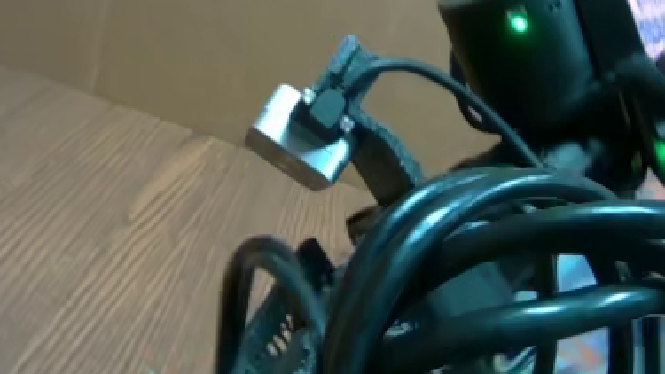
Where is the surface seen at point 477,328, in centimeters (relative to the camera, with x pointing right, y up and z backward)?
(2.1, -2.0, -8.3)

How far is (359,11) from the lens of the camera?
764 millimetres

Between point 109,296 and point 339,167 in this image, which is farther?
point 109,296

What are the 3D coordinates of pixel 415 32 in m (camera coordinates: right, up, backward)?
(0.114, 0.210, -0.772)

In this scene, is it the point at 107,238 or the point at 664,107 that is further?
the point at 107,238

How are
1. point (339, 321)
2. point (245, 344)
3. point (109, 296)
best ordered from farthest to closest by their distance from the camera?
point (109, 296) > point (245, 344) > point (339, 321)

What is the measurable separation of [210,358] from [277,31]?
0.452 m

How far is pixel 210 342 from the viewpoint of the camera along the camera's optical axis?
1.755 ft

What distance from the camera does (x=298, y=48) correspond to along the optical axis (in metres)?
0.794

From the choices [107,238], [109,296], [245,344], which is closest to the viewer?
[245,344]

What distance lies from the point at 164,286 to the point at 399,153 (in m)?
0.409

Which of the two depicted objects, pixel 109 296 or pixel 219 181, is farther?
pixel 219 181

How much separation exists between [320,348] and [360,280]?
0.011 metres

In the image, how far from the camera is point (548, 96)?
0.775 ft

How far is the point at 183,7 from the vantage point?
2.559ft

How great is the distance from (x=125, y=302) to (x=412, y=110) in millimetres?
467

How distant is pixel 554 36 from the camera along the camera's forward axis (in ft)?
0.739

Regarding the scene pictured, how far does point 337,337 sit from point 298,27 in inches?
29.18

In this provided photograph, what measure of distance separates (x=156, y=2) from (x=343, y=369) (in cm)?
79.0

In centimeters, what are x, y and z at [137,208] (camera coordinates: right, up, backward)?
(-22.0, -2.3, -66.5)

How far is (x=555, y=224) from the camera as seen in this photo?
0.276 feet

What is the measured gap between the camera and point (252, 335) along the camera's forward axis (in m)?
0.272

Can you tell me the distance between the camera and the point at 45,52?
0.826m
